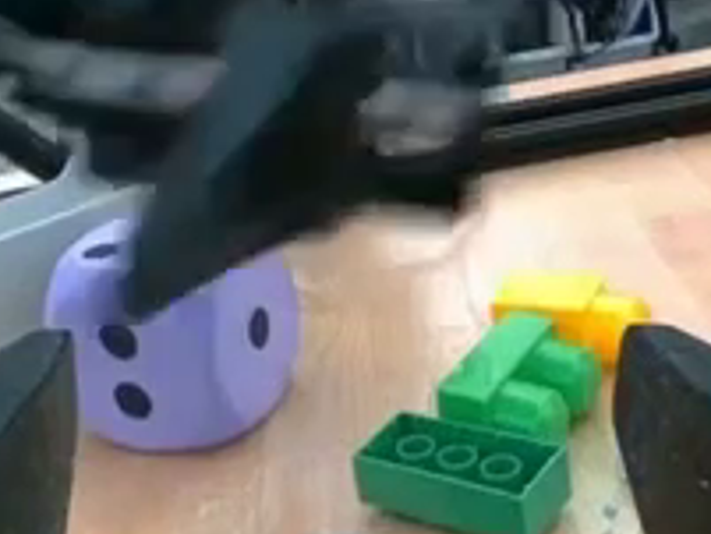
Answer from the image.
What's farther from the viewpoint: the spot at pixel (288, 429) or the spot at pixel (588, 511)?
the spot at pixel (288, 429)
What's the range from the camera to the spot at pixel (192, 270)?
23.2 cm
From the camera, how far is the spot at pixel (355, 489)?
42.1 cm
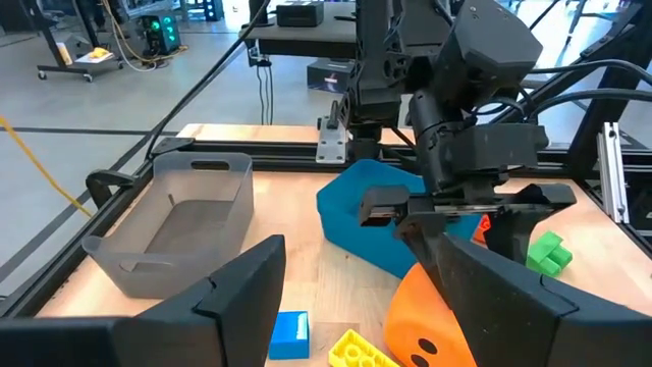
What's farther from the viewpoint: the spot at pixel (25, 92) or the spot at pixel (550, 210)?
the spot at pixel (25, 92)
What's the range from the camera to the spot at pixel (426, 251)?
26.6 cm
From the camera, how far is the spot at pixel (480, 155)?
22.3 cm
